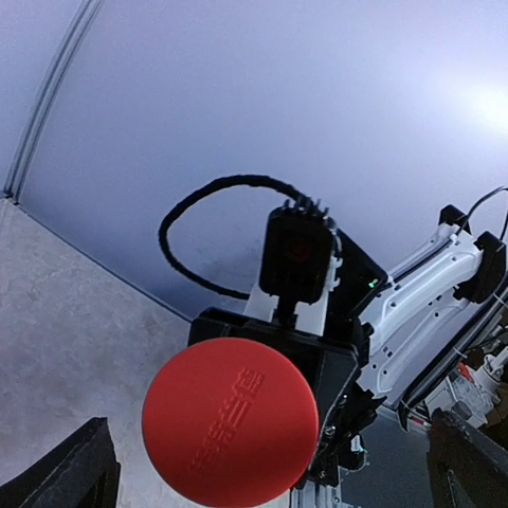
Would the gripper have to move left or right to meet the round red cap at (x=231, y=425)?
left
